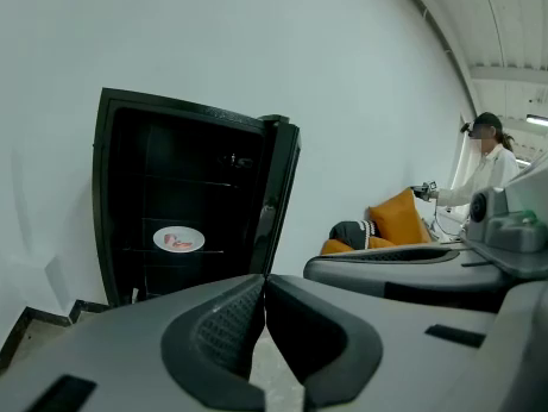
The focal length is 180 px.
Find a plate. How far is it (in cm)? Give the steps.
Location: (178, 239)
Endpoints: (153, 239), (205, 239)
Size in the image = 205 - 153 = 52 px
Physical size ≈ 16.2 cm
Depth = focal length · physical size / size in the image = 180 · 16.2 / 52 = 56.1 cm
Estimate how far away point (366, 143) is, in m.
1.050
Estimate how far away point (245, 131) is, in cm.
39.2
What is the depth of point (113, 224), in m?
0.341
